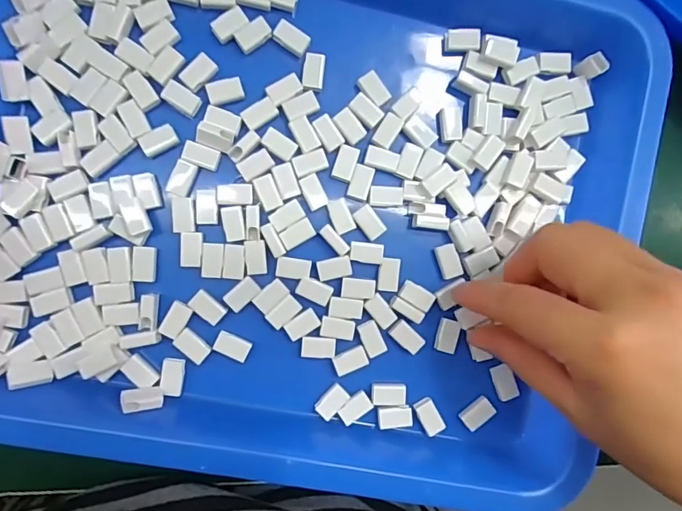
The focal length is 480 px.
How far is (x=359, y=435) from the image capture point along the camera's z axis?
0.821 feet

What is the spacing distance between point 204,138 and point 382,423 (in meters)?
0.17

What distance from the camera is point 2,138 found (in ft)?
0.73

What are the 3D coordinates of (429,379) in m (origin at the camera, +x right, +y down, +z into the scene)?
(0.047, 0.066, 0.255)

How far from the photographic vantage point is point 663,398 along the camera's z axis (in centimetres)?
16.3

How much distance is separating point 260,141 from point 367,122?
2.20 inches

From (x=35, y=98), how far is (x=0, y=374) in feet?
0.43

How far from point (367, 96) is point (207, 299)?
5.21 inches

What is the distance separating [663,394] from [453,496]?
0.13m

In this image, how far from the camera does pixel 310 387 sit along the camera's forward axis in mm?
247

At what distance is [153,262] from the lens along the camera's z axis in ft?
0.77

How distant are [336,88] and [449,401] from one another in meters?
0.18

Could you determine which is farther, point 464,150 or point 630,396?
point 464,150

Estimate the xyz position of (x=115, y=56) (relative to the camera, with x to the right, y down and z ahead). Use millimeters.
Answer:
(-109, -96, 230)

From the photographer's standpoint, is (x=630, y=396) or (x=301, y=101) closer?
(x=630, y=396)

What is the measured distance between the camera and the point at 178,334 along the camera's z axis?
9.36 inches

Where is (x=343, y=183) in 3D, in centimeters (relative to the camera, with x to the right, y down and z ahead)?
(0.1, -3.7, 24.7)

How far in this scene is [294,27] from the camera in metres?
0.24

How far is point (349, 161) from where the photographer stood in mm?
245

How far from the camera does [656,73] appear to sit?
0.24 meters
